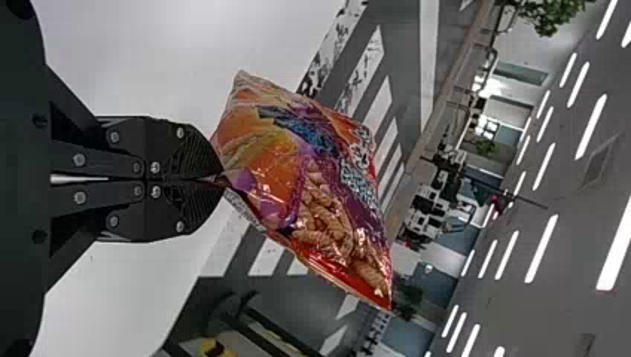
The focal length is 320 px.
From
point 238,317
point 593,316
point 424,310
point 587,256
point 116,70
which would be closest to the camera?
point 116,70

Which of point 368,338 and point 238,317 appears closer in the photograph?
point 238,317

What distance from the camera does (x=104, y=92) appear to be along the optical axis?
31.8 centimetres

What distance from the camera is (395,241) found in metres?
8.43

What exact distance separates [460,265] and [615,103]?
9.15m

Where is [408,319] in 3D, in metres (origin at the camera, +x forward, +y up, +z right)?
(12.989, -5.739, 3.548)

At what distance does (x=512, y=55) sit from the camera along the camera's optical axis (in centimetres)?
1111.8

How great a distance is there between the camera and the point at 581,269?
3.84 m

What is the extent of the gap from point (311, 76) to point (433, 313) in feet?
43.10

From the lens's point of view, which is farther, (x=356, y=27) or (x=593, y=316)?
(x=593, y=316)

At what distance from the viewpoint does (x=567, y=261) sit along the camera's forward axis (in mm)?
4286

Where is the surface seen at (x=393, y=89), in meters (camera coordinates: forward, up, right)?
(3.705, 1.001, 0.838)

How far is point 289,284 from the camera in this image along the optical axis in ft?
10.63

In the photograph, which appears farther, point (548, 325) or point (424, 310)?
point (424, 310)

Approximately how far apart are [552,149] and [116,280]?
9.47 m

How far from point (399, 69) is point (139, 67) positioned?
359.4cm

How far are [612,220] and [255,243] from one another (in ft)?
13.14

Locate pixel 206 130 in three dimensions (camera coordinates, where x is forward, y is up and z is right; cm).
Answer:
(45.3, 6.6, -16.1)

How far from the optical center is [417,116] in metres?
5.50

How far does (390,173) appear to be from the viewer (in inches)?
210.22

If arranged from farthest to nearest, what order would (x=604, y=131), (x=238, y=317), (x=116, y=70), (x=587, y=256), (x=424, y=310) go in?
(x=424, y=310)
(x=604, y=131)
(x=587, y=256)
(x=238, y=317)
(x=116, y=70)

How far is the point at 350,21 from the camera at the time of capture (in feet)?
7.33

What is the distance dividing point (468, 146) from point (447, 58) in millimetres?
8518
